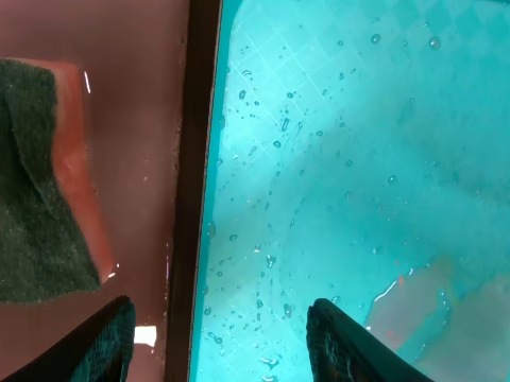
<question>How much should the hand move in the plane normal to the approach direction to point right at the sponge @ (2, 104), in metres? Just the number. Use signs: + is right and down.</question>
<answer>(-0.073, -0.048)</answer>
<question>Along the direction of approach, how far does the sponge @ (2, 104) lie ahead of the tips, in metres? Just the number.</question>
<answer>0.046</answer>
